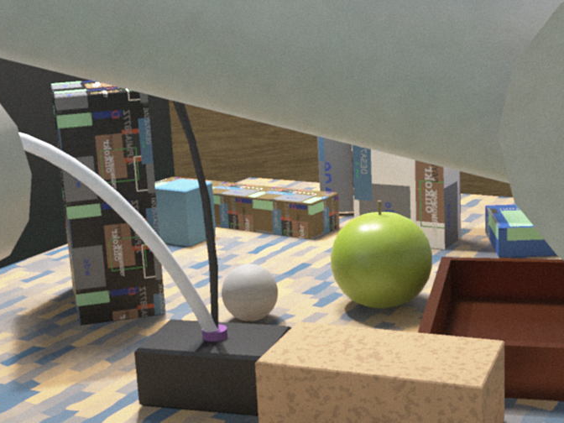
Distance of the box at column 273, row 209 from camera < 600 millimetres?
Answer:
No.
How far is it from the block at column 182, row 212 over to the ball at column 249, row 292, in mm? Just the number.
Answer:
233
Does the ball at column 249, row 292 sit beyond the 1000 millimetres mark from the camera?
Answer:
No.
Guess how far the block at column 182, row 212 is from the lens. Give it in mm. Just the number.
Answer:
895
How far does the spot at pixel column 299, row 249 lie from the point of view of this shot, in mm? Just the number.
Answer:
876
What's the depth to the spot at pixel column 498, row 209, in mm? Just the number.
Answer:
873
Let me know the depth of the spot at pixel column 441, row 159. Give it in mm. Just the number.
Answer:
294
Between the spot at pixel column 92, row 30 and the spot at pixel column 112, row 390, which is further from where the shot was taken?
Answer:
spot at pixel column 112, row 390
